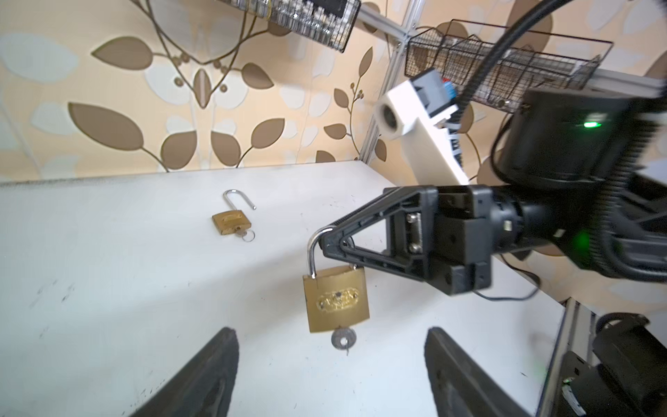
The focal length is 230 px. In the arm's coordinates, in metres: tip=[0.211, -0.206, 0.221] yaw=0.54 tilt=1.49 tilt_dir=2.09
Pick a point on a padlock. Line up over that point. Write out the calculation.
Padlock: at (337, 300)
Where the gripper would land: below the picture
Offset right in the picture ≈ 0.019 m
Offset up in the picture ≈ 0.059 m
Picture right, in the arm's axes = (cos(yaw), sin(yaw)) = (cos(0.54), sin(0.54)) = (0.858, 0.514)
Picture up, in the arm's axes = (-sin(yaw), cos(yaw)) = (-0.514, 0.858)
Move = offset right × picture right + offset up × picture up = 0.019 × (0.858, 0.514) + 0.059 × (-0.514, 0.858) = (-0.014, 0.060) m
New position = tip + move = (0.211, -0.206) + (-0.014, 0.060) = (0.197, -0.146) m
Distance to move = √((-0.014)² + 0.060²) = 0.062 m
Lined up before moving (within 0.02 m)? 0.062 ≥ 0.02, so no
